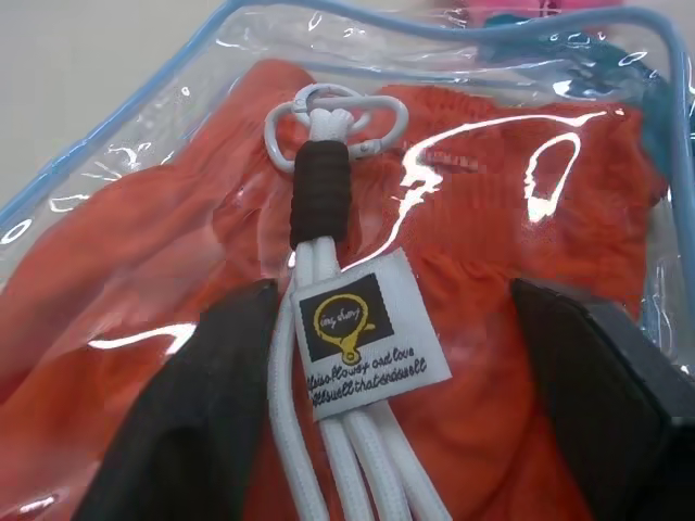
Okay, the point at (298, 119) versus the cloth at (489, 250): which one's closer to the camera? cloth at (489, 250)
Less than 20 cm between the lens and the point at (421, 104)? Yes
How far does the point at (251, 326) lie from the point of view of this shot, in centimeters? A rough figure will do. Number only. 8
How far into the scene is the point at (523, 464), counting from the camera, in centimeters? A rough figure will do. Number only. 8
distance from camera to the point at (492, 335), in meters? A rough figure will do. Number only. 0.09
